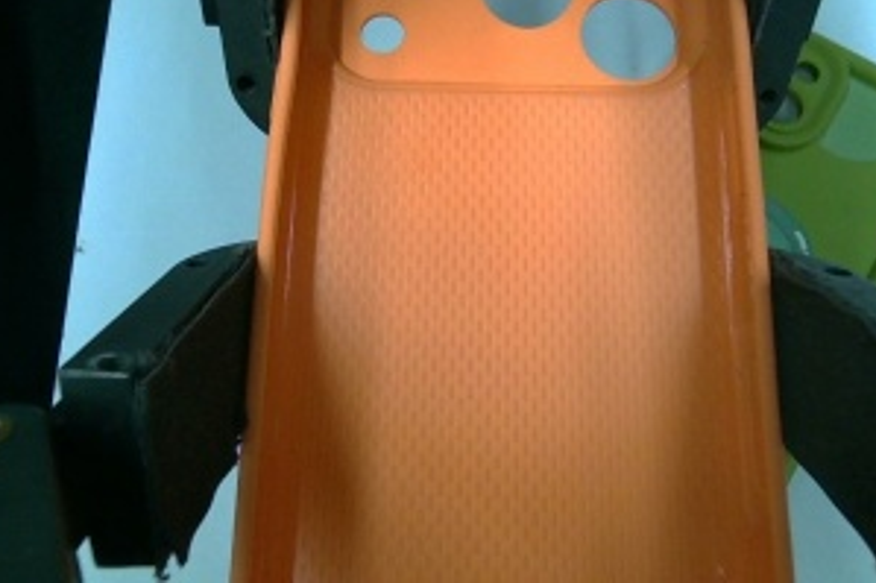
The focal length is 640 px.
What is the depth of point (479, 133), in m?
0.095
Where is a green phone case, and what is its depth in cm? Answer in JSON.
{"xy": [862, 136], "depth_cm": 18.5}
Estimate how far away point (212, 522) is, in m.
0.164
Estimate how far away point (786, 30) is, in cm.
9.1
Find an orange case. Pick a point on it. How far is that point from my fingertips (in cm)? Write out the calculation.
Where the fingertips would meet: at (492, 268), depth ~ 11.2 cm
Orange case: at (514, 429), depth ~ 8.5 cm
Forward = object depth - fingertip depth = 8.5 - 11.2 = -2.7 cm
Right of the fingertips ~ 0.1 cm
Down from the fingertips ~ 2.0 cm
Total distance = sqrt(forward**2 + right**2 + down**2) = sqrt((-2.7)**2 + 0.1**2 + 2.0**2) = 3.4 cm
